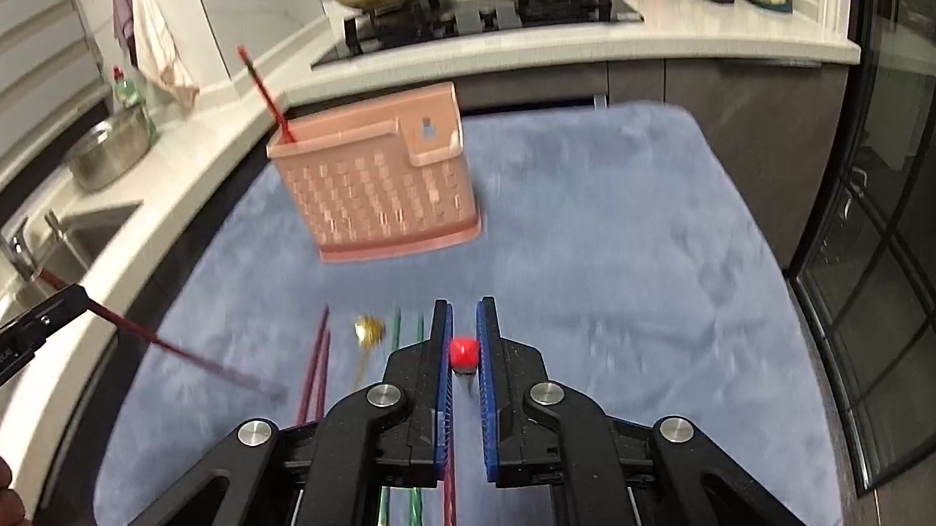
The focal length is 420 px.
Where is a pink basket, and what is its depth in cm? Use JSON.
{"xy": [375, 176], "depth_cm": 38.3}
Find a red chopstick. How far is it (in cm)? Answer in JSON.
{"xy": [281, 121], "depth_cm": 40.2}
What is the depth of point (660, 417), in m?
0.255
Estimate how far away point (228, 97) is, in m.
0.849
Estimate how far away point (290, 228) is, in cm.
51.8
